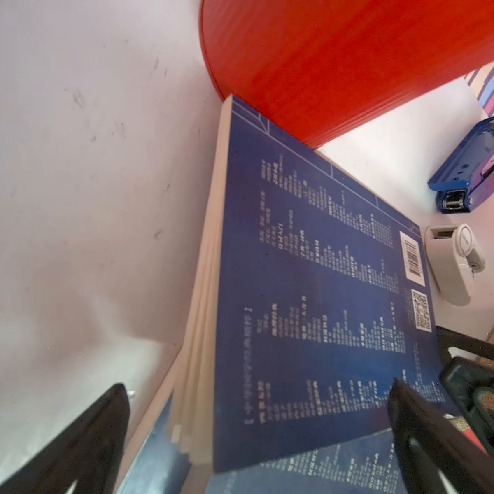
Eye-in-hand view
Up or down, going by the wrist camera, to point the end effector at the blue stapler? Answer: Up
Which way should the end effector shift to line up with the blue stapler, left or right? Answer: Right
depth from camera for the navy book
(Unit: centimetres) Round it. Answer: 13 cm
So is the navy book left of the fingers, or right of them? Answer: Right
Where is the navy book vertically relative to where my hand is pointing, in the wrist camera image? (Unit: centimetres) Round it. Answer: Up by 2 cm
